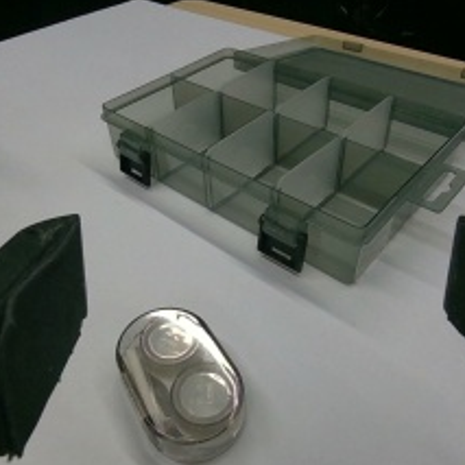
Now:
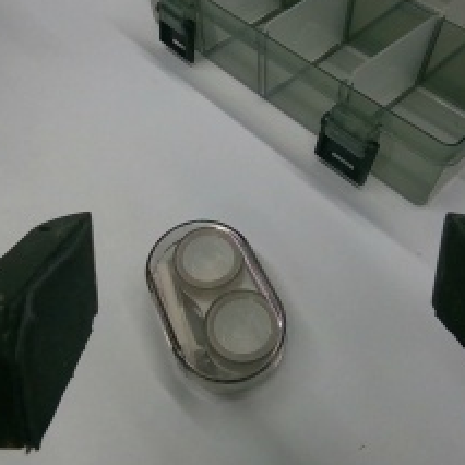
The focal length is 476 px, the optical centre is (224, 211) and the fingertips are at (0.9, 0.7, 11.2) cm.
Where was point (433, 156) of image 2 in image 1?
[350, 238]
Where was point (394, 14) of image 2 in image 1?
[312, 140]
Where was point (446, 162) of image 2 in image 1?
[361, 242]
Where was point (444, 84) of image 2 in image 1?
[356, 188]
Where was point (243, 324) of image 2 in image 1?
[204, 392]
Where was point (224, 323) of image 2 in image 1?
[188, 392]
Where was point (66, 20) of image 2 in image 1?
[38, 159]
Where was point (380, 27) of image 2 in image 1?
[302, 150]
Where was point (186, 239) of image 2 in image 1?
[150, 325]
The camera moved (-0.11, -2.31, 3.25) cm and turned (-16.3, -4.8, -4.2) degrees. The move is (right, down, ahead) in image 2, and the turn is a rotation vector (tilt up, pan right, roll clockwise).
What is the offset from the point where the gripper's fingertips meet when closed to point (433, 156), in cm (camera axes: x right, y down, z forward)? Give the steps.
Match in image 1: (350, 238)
Lens distortion: small
Without the rotation = (350, 238) rotated by (16.3, 4.8, 4.2) degrees = (400, 111)
Disparity in y = 111 - 156 = -45 px
Pixels from centre = 111 - 211 = -100 px
Depth = (focal length · move down - pixels from centre · move ahead) / disparity = (476 · (-2.31) - (-100) · 3.25) / (-45) = (-1099.56 - (-325)) / (-45) = -774.56 / (-45) = 17.2 cm
Right of the camera = (x - centre x) · depth / focal length = (433 - 224) · 17.2 / 476 = 7.6 cm
Down from the camera = (y - centre y) · depth / focal length = (156 - 211) · 17.2 / 476 = -2.0 cm
From the fingertips = (right, down, depth) - fingertips = (7.6, -2.0, 17.2) - (0.9, 0.7, 11.2) = (6.7, -2.7, 6.0) cm
Would closing now pinch that exact spot? no
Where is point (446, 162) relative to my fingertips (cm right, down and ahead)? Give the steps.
Match in image 1: (361, 242)
Lens distortion: small
Without the rotation = (361, 242) rotated by (16.3, 4.8, 4.2) degrees = (411, 116)
Disparity in y = 116 - 162 = -46 px
Pixels from centre = 116 - 211 = -95 px
Depth = (focal length · move down - pixels from centre · move ahead) / disparity = (476 · (-2.31) - (-95) · 3.25) / (-46) = (-1099.56 - (-308.75)) / (-46) = -790.81 / (-46) = 17.2 cm
Right of the camera = (x - centre x) · depth / focal length = (446 - 224) · 17.2 / 476 = 8.0 cm
Down from the camera = (y - centre y) · depth / focal length = (162 - 211) · 17.2 / 476 = -1.8 cm
From the fingertips = (right, down, depth) - fingertips = (8.0, -1.8, 17.2) - (0.9, 0.7, 11.2) = (7.1, -2.5, 6.0) cm
Would closing now pinch that exact spot? no
